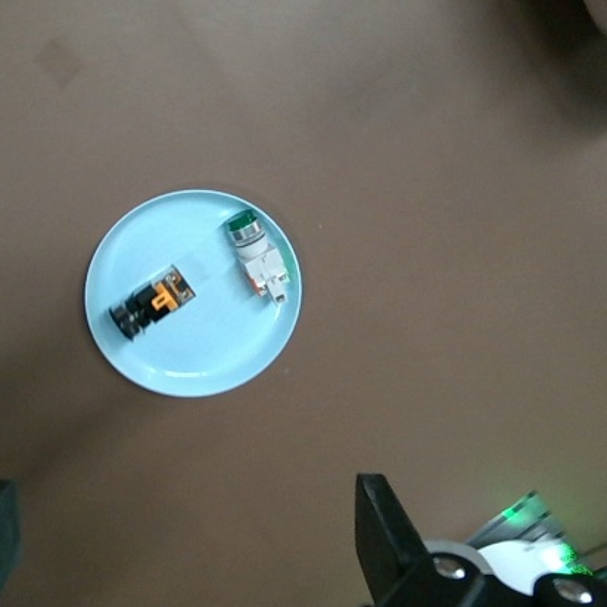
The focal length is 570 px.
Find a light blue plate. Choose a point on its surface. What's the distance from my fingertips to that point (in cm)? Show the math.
Where the fingertips would meet: at (192, 488), depth ≈ 16.4 cm
Light blue plate: at (214, 344), depth ≈ 51.7 cm
Forward = object depth − fingertip depth = 51.7 − 16.4 = 35.3 cm
Right of the fingertips ≈ -0.2 cm
Down from the fingertips ≈ 0.2 cm
Straight-line distance = √(forward² + right² + down²) = √(35.3² + (-0.2)² + 0.2²) = 35.3 cm
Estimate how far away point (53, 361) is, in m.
0.500
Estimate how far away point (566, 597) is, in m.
0.093
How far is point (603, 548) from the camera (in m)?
0.673
